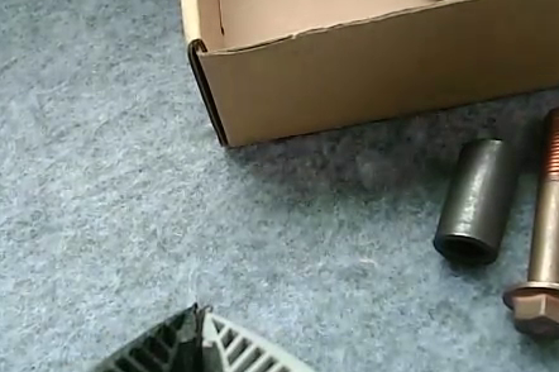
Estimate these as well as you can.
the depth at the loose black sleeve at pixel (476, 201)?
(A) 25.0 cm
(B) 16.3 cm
(B)
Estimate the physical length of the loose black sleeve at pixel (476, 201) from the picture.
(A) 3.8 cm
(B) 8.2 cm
(A)
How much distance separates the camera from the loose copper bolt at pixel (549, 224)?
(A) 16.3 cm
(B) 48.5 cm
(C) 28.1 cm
(A)
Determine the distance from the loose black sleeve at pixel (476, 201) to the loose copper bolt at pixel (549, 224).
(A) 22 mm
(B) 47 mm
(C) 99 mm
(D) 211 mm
(A)
